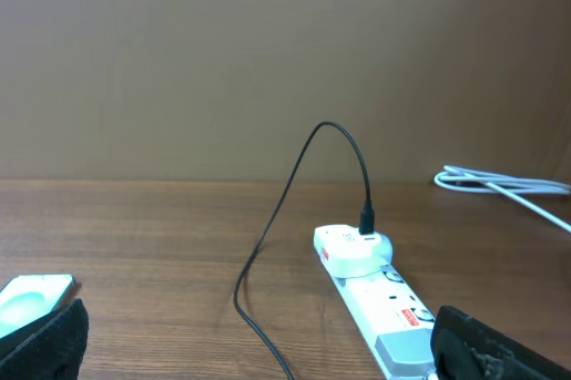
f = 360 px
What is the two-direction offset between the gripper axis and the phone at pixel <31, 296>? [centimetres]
23.4 centimetres to the left, then 17.7 centimetres down

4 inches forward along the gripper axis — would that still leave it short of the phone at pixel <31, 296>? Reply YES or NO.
YES

